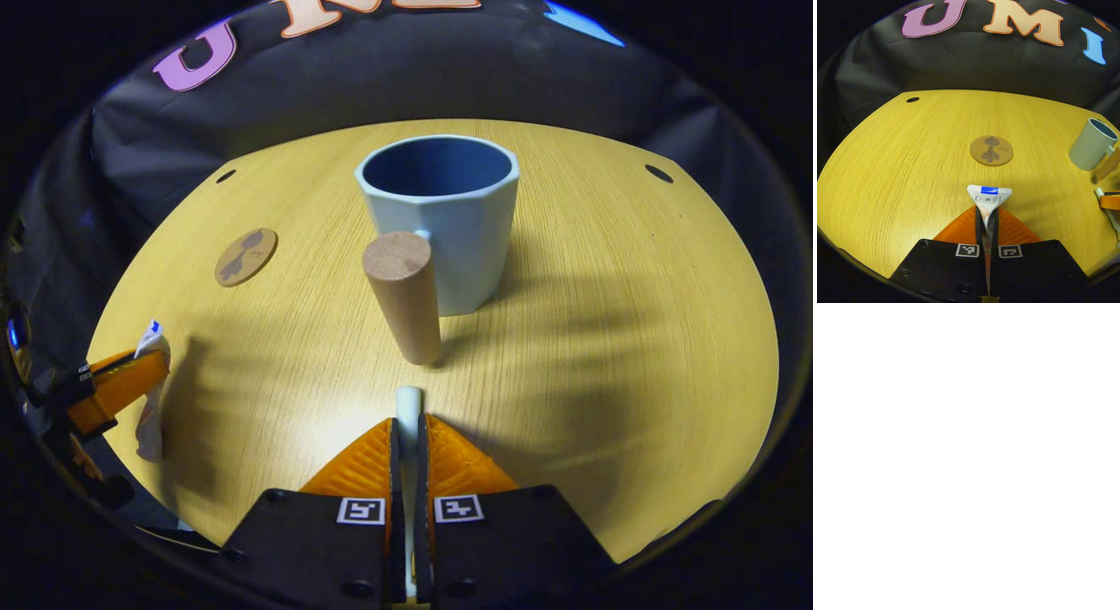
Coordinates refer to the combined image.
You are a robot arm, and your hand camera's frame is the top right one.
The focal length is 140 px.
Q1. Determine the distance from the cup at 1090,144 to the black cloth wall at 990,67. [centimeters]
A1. 45.5 cm

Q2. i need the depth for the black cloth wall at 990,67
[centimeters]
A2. 41.7 cm

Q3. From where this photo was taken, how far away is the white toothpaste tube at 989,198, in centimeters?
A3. 12.8 cm

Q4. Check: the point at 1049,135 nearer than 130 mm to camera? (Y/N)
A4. N

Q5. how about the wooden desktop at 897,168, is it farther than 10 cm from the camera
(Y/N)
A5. Y

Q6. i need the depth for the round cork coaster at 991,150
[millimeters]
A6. 232 mm

